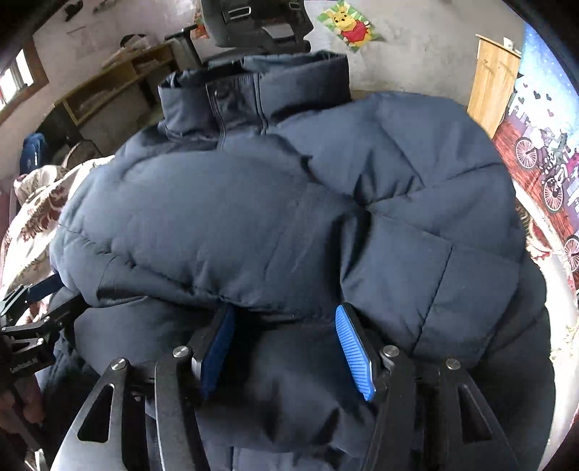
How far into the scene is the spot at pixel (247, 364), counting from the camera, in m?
0.093m.

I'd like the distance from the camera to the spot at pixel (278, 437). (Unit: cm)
Around 6.5cm.

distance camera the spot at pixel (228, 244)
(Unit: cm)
Estimated at 10.3cm.

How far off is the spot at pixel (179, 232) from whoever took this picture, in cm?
10.5cm, roughly.

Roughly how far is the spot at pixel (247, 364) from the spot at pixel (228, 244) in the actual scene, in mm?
Roughly 57mm in a straight line.

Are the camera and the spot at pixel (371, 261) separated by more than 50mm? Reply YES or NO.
YES

